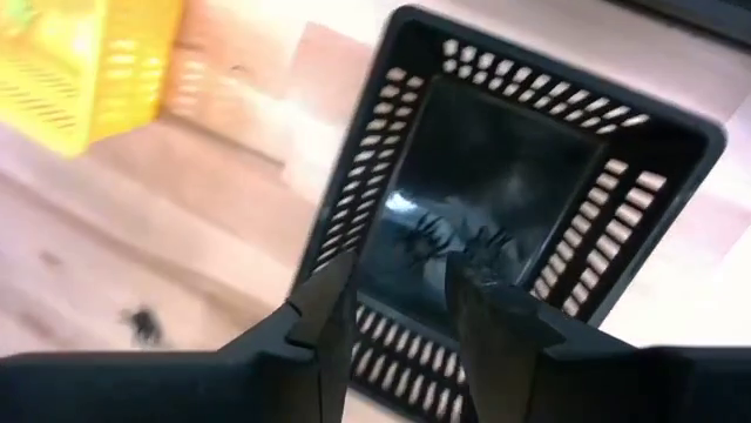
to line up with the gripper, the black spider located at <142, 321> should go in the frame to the right.
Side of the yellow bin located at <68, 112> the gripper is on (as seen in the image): right
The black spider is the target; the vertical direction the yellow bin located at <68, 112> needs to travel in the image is down.
